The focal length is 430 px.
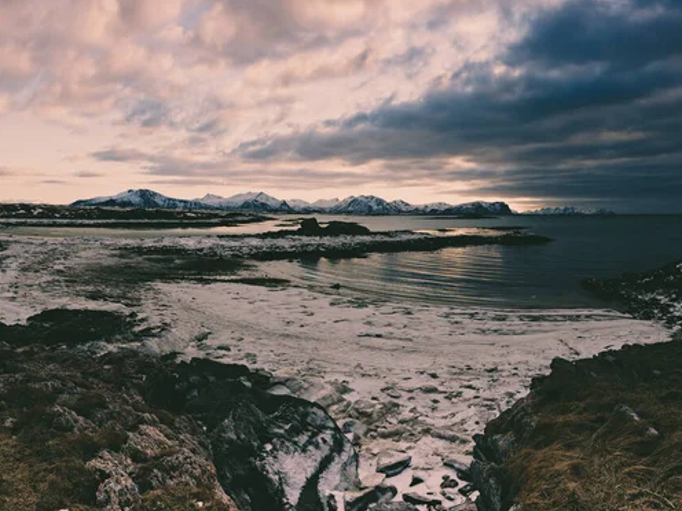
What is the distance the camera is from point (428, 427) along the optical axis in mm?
10095

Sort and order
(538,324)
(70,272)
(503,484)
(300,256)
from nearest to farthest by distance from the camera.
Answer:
(503,484), (538,324), (70,272), (300,256)

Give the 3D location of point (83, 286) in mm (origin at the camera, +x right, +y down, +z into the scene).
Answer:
(-15882, 1918, 26108)

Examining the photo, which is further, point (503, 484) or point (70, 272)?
point (70, 272)

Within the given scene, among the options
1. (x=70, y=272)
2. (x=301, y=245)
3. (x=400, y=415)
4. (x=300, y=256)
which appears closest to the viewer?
(x=400, y=415)

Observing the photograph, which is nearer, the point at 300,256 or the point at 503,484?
the point at 503,484

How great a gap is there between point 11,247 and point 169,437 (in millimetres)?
48872

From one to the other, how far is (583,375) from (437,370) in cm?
516

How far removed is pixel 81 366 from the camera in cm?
1065

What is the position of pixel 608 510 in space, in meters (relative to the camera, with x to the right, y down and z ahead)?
(3.18, 3.03, 5.18)

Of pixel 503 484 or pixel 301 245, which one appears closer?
pixel 503 484

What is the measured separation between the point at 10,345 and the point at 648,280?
38129 mm

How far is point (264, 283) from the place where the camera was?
30.5m

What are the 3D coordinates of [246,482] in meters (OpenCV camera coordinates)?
(-1.59, 3.83, 7.19)

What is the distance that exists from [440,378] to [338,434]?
5509 mm

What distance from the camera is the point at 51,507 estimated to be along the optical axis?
16.5 feet

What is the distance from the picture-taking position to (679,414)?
7027mm

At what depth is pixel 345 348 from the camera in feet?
54.0

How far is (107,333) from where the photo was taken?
15.6m

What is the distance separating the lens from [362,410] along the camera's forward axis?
10983mm

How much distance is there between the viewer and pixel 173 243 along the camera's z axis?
58555mm

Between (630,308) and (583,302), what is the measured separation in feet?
8.43

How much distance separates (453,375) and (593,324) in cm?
1157
